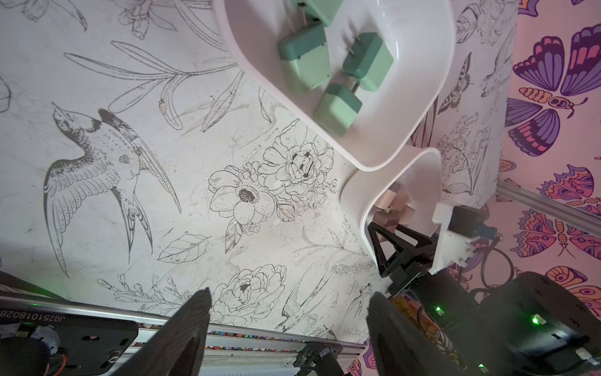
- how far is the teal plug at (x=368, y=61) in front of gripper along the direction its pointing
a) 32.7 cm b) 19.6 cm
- b
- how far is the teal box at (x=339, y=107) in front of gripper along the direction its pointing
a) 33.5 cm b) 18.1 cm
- b
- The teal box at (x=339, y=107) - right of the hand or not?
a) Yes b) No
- a
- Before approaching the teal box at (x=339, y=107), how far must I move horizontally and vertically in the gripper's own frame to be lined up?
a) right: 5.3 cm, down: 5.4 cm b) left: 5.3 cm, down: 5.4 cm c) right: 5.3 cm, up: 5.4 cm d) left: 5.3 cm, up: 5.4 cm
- c
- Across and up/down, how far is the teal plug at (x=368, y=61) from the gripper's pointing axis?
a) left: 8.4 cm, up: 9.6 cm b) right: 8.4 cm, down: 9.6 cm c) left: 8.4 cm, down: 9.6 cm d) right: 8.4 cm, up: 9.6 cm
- d
